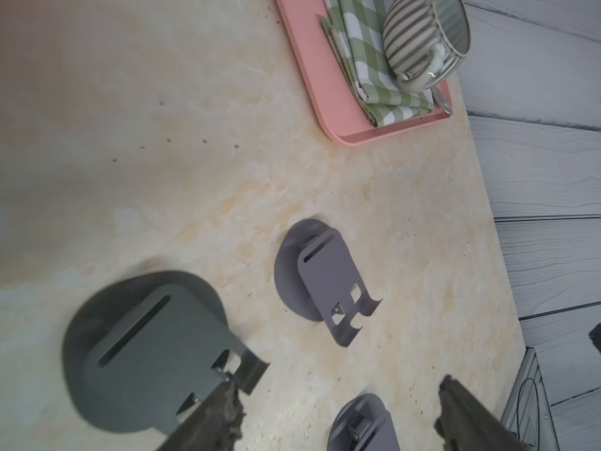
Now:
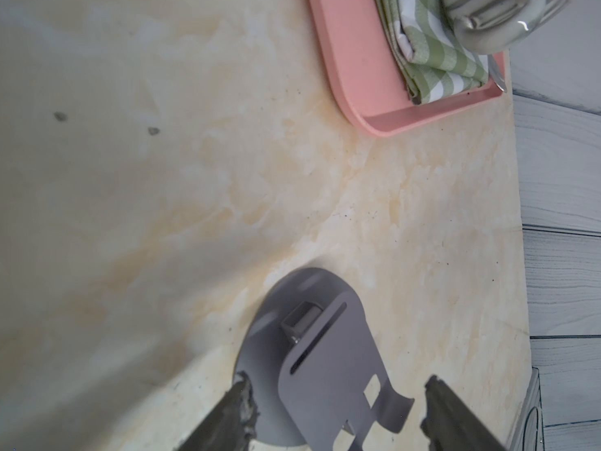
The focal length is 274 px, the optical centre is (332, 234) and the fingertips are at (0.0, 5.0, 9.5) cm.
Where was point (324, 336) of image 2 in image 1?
[321, 249]
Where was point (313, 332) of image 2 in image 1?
[314, 244]
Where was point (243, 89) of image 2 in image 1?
[273, 125]
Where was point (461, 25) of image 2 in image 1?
[400, 77]
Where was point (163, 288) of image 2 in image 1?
[242, 216]
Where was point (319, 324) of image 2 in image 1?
[317, 241]
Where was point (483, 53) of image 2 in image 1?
[419, 91]
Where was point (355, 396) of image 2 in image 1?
[344, 293]
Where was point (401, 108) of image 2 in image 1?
[366, 130]
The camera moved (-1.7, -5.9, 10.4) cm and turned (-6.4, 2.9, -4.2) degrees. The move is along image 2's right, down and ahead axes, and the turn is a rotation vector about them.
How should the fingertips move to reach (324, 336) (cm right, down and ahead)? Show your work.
In image 1: (321, 249)
Lens distortion: small
With the camera's turn undone = (321, 249) rotated by (6.4, -2.9, 4.2) degrees = (307, 217)
Parallax in y = 217 - 336 = -119 px
Pixels from centre = 217 - 234 = -17 px
Depth = (focal length * move down - pixels from centre * move ahead) / parallax = (274 * (-5.9) - (-17) * 10.4) / (-119) = (-1616.6 - (-176.8)) / (-119) = -1439.8 / (-119) = 12.1 cm
Right of the camera ~ -0.3 cm
Down from the camera ~ 4.2 cm
Offset = (right, down, depth) - fingertips = (-0.3, 4.2, 12.1) - (0.0, 5.0, 9.5) = (-0.3, -0.8, 2.6) cm
Between the fingers? no
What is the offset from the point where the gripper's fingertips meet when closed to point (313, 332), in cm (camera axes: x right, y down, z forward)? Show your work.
In image 1: (314, 244)
Lens distortion: small
With the camera's turn undone = (314, 244) rotated by (6.4, -2.9, 4.2) degrees = (300, 211)
Parallax in y = 211 - 332 = -121 px
Pixels from centre = 211 - 234 = -23 px
Depth = (focal length * move down - pixels from centre * move ahead) / parallax = (274 * (-5.9) - (-23) * 10.4) / (-121) = (-1616.6 - (-239.2)) / (-121) = -1377.4 / (-121) = 11.4 cm
Right of the camera ~ -0.8 cm
Down from the camera ~ 3.8 cm
Offset = (right, down, depth) - fingertips = (-0.8, 3.8, 11.4) - (0.0, 5.0, 9.5) = (-0.8, -1.2, 1.9) cm
Between the fingers? no
